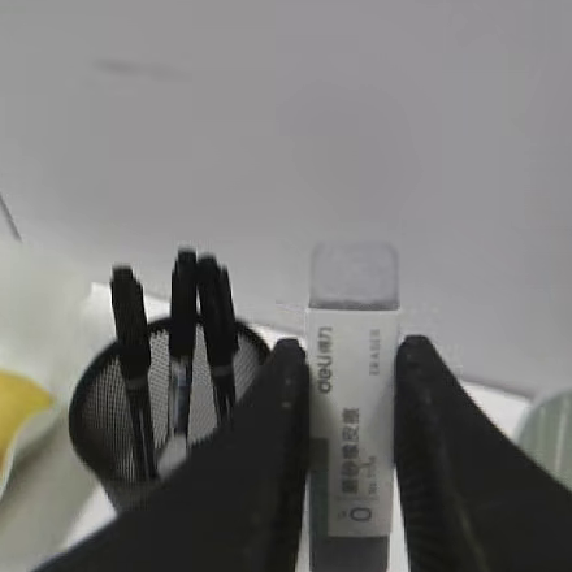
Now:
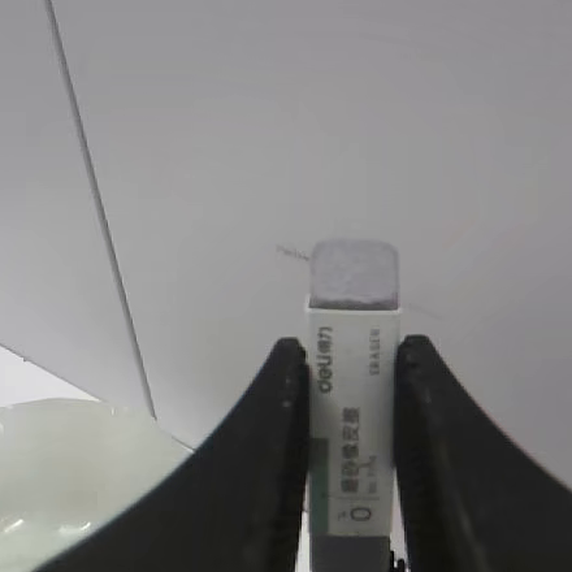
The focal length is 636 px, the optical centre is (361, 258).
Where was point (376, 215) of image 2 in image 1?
[178, 12]
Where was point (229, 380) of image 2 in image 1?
[86, 193]
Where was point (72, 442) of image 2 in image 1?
out of view
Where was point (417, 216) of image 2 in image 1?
[211, 8]
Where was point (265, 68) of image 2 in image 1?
out of view
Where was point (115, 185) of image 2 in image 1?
out of view
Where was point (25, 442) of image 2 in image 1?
out of view
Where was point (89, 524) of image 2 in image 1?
out of view
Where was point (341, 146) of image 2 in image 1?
out of view
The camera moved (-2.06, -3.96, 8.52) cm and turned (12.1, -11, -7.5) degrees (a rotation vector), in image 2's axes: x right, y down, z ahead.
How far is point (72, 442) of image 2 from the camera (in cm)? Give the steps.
In image 1: out of view, so can't triangulate
Depth ~ 40.0 cm
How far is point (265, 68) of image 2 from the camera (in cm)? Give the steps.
In image 1: out of view, so can't triangulate
Depth ~ 25.7 cm
